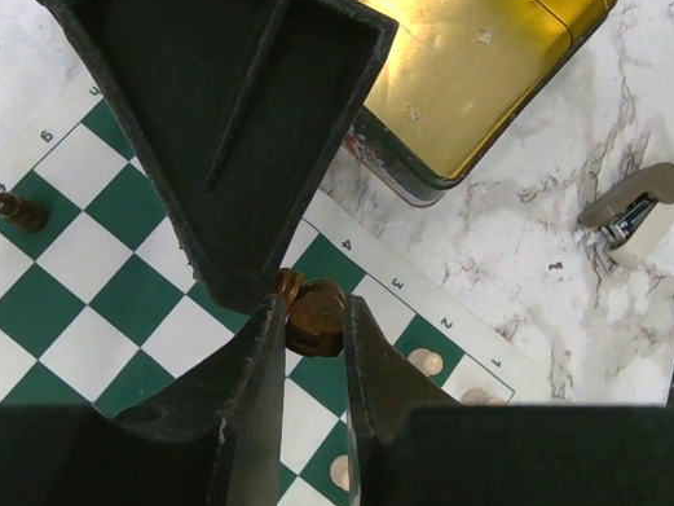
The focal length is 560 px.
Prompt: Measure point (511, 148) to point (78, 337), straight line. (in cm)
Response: Roughly 27.9cm.

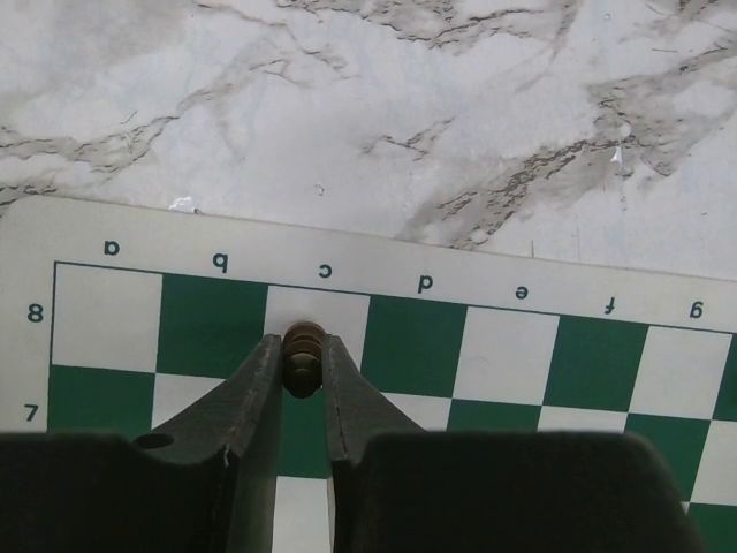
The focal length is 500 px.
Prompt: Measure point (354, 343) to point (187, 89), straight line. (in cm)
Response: Roughly 10.6cm.

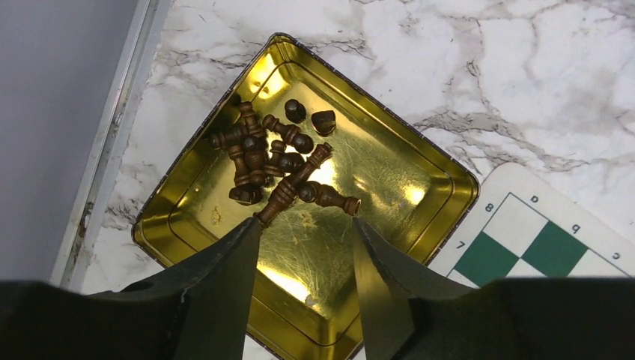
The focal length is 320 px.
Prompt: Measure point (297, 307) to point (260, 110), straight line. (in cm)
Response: Roughly 15.9cm.

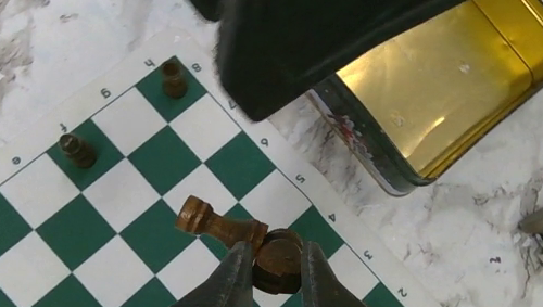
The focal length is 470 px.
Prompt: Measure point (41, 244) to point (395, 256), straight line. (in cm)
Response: Roughly 24.0cm.

